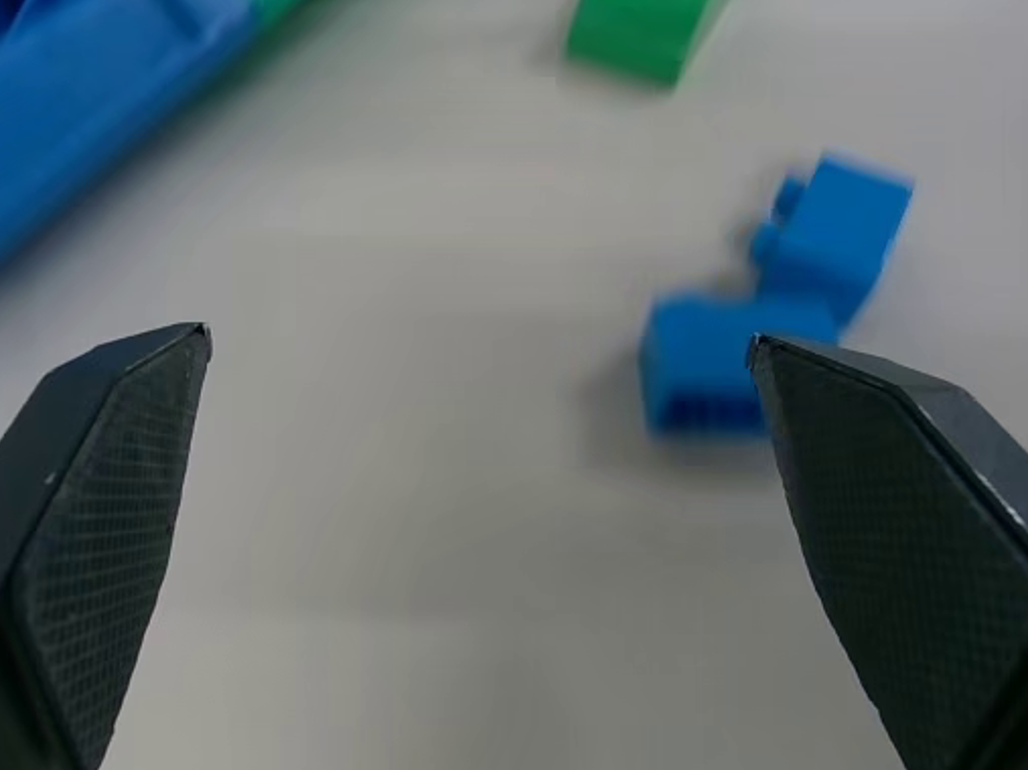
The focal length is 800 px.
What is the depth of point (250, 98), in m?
0.21
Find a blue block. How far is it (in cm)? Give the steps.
Location: (824, 244)
Edges: (774, 211), (884, 258)
Size in pixels = √((884 − 774)² + (258 − 211)²) = 120 px
Real size ≈ 2.4 cm
Depth = focal length × real size / size in pixels = 800 × 2.4 / 120 = 16.0 cm
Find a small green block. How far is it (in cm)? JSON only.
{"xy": [649, 5], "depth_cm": 20.5}
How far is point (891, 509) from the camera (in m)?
0.07
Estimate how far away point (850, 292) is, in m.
0.15
